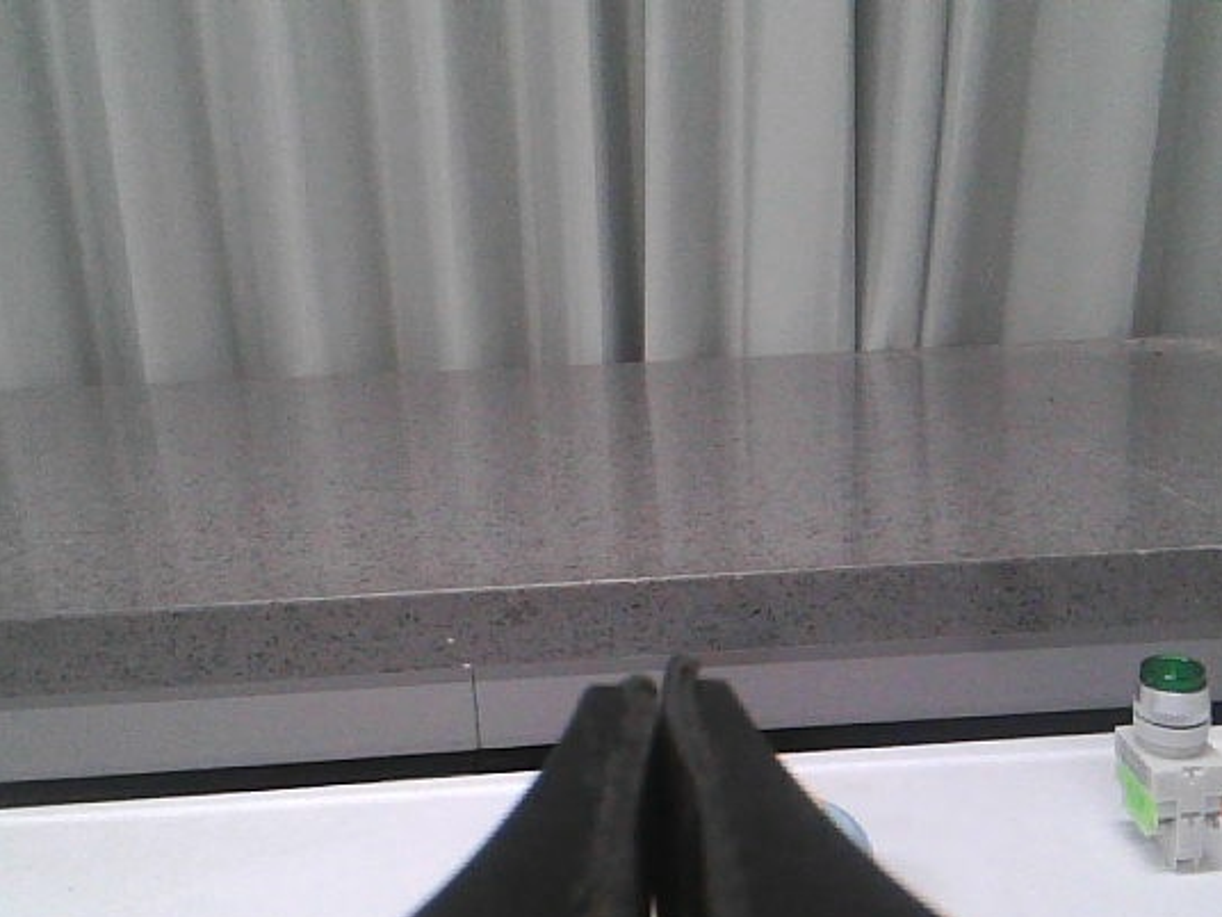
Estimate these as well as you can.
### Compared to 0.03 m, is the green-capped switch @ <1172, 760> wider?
Yes

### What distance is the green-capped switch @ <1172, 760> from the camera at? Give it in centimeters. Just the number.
43.5

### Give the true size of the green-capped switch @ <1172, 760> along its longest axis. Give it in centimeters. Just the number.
8.3

